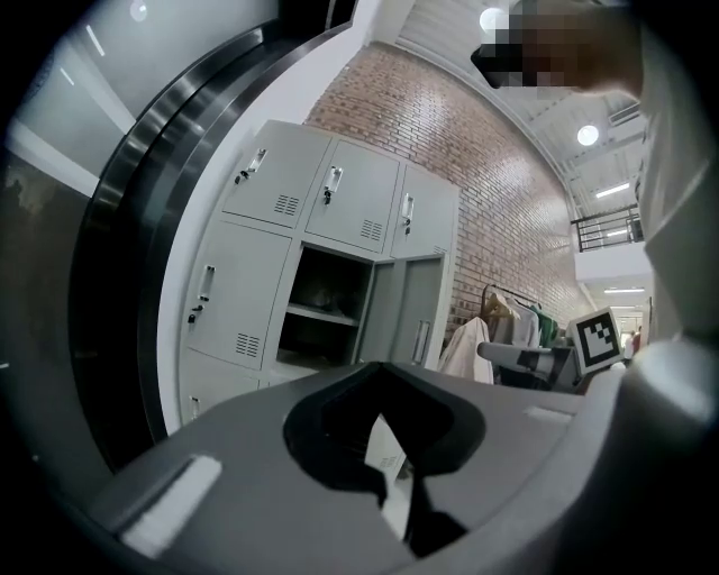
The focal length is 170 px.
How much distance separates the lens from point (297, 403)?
0.061 m

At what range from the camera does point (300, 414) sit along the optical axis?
56mm
